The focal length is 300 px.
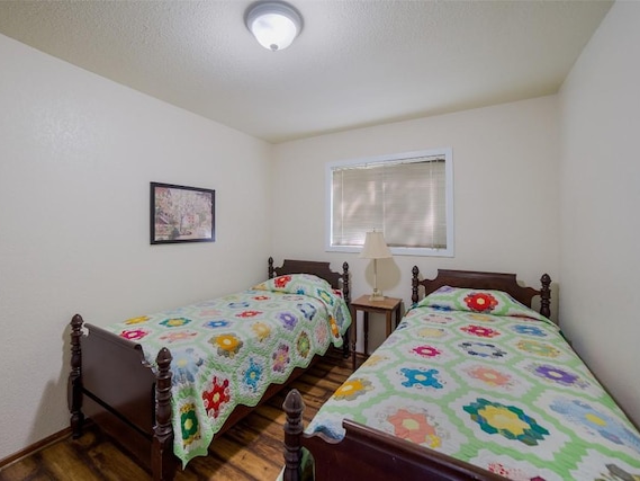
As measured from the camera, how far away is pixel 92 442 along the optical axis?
6.17ft

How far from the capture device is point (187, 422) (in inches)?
60.6

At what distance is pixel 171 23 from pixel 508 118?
8.75ft

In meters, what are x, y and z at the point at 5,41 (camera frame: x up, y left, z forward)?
(1.16, 1.83, 1.69)

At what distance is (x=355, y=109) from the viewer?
2763mm

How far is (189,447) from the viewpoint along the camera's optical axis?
5.01 ft

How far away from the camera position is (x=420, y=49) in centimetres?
186

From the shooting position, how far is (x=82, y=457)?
1.75m

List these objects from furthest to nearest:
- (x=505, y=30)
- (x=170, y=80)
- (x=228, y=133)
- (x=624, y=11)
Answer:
(x=228, y=133), (x=170, y=80), (x=505, y=30), (x=624, y=11)

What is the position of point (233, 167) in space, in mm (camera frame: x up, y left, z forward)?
(805, 960, 3272)

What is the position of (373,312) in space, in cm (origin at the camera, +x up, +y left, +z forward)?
(-72, -54, 301)

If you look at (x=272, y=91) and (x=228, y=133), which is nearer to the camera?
(x=272, y=91)

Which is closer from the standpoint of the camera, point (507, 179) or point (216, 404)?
point (216, 404)

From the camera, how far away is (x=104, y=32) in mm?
1667

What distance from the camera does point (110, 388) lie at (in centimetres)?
171

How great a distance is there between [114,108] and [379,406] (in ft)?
8.63

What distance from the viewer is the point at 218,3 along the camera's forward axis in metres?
1.47

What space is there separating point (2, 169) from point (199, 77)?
52.2 inches

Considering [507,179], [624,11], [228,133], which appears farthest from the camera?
[228,133]

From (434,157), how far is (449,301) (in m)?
1.38

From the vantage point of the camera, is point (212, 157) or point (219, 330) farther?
point (212, 157)

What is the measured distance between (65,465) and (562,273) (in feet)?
11.8

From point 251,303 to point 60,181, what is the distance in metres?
1.65
